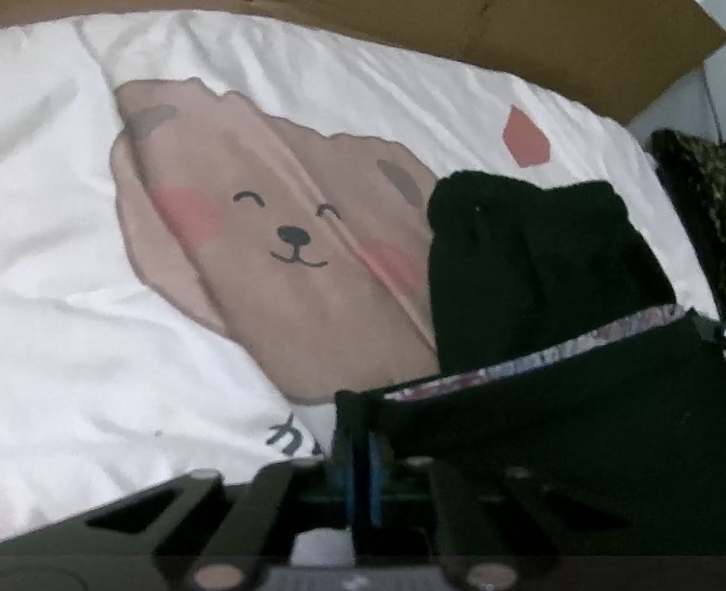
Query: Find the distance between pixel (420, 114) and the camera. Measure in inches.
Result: 12.4 in
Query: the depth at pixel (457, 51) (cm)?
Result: 44.0 cm
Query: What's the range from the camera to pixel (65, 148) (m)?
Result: 0.184 m
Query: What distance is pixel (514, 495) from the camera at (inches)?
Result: 3.1 in
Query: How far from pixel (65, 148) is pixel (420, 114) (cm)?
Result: 23.9 cm
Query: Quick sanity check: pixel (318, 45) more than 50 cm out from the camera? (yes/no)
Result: No
